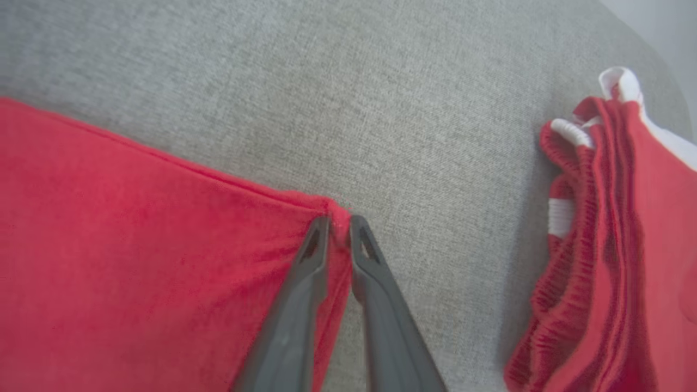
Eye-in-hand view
Q: Estimate the camera's range to pixel (x=497, y=121). Give it in centimetres. A rough figure will do. Answer in a sentence.
A: It's 12 centimeters away.
Q: Say how far pixel (x=167, y=34) is from pixel (x=506, y=182). Give it in centimetres. A rough figure will do. Tell me briefly.
A: Around 14 centimeters.
Q: What's the distance from my viewpoint to pixel (x=277, y=48)? Give it in centimetres. A rough figure will do. Tell me briefly.
A: 9 centimeters, roughly.
Q: Looking at this photo, is pixel (x=558, y=316) farther from the camera than pixel (x=477, y=355)?
A: no
